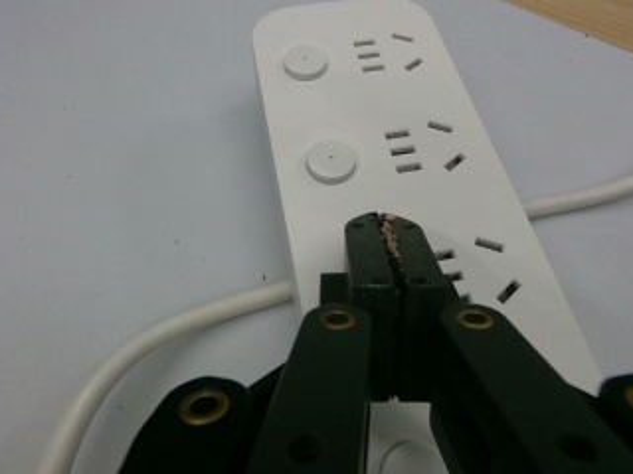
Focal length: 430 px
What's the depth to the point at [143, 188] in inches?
7.0 inches.
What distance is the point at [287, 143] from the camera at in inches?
5.2 inches.
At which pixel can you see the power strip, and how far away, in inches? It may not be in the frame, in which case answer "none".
[386, 149], 4.8 inches
